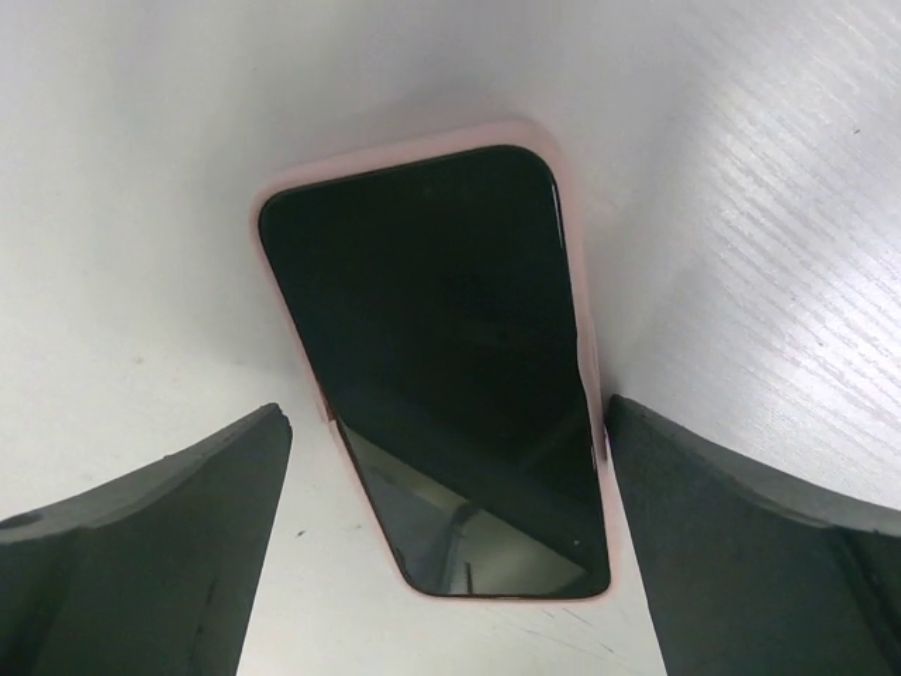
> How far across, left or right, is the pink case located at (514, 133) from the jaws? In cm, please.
1.4 to the right
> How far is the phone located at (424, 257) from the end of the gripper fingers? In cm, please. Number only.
4.6
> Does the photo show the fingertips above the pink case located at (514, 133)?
no
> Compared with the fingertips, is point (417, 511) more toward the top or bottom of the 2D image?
bottom
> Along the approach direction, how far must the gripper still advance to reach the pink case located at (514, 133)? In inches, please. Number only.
0.9
